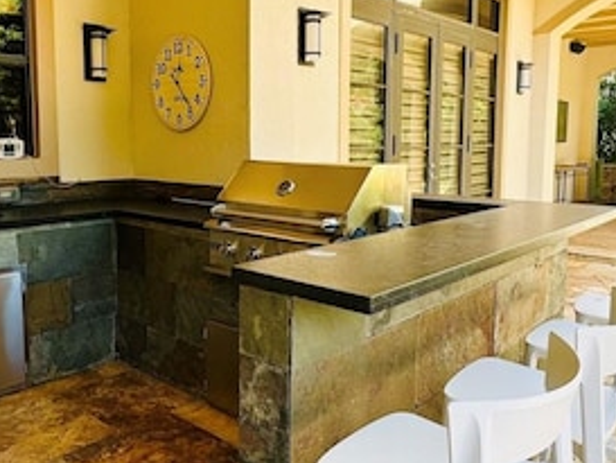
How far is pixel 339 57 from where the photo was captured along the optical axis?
389 cm

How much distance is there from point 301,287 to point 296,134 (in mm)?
2460

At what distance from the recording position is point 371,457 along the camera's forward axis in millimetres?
1304

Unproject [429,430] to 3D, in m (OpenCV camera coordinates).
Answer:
(0.27, 0.45, 1.42)

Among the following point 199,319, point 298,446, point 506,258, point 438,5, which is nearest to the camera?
point 298,446

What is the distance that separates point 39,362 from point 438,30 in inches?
156

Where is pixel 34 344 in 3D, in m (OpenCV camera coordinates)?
(-1.48, 0.60, 3.10)

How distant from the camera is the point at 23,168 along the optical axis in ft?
11.7

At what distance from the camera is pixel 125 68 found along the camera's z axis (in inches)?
156

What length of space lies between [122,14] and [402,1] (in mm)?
2131

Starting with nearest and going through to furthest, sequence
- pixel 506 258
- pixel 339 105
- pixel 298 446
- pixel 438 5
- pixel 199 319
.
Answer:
pixel 298 446, pixel 506 258, pixel 199 319, pixel 339 105, pixel 438 5

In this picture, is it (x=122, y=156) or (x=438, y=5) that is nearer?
(x=122, y=156)

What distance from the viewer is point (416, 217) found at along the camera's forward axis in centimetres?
297

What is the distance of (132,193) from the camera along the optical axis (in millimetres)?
4071

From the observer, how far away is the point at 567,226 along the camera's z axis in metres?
2.15

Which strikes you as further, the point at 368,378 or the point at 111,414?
the point at 111,414

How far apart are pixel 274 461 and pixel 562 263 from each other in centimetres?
200

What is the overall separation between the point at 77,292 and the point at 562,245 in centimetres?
252

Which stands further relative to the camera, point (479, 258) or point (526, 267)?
point (526, 267)

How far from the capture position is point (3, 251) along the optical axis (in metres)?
2.88

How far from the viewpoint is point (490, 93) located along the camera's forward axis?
5.99 metres

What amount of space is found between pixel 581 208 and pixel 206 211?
1882 mm

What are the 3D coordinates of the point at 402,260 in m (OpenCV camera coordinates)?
(0.23, 0.07, 1.53)
